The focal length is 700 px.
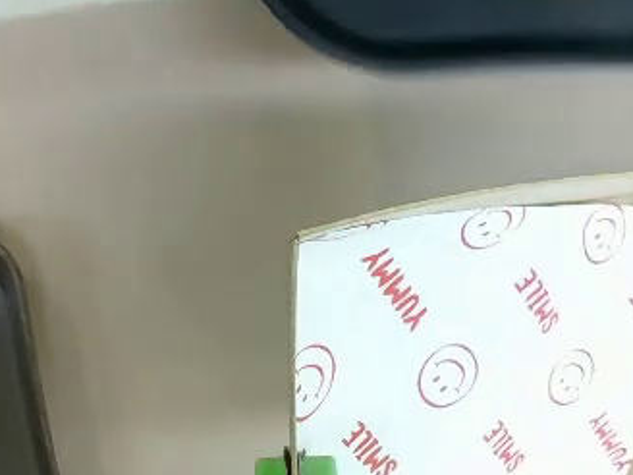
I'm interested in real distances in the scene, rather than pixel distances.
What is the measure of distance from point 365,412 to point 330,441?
0.010 metres

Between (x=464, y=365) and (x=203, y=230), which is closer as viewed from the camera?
(x=464, y=365)

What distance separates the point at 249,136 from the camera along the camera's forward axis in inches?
13.78

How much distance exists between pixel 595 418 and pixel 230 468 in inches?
9.22

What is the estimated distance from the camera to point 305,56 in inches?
13.80

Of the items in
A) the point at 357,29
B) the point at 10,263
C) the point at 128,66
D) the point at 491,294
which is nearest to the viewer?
the point at 491,294

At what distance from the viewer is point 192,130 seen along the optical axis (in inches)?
13.60

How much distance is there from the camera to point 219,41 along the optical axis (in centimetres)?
34.4

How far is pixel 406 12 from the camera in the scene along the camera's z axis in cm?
23.1

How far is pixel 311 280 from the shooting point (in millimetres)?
145

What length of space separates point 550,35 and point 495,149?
0.432 feet

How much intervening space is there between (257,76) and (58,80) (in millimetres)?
102

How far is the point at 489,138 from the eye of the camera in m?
0.368

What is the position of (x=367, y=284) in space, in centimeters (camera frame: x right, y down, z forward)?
(1.1, 1.0, 14.9)

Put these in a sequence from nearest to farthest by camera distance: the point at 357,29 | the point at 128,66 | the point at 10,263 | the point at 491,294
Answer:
1. the point at 491,294
2. the point at 357,29
3. the point at 10,263
4. the point at 128,66

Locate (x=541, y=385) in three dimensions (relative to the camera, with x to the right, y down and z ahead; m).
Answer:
(0.058, 0.037, 0.171)

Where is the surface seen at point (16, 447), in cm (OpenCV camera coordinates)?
(-16.2, 11.2, 34.2)

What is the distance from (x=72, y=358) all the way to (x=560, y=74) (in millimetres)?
308

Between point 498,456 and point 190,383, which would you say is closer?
point 498,456

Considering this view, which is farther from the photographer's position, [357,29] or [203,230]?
[203,230]

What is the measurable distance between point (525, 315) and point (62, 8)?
0.281 m

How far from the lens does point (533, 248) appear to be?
161mm

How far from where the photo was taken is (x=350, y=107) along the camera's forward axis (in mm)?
356
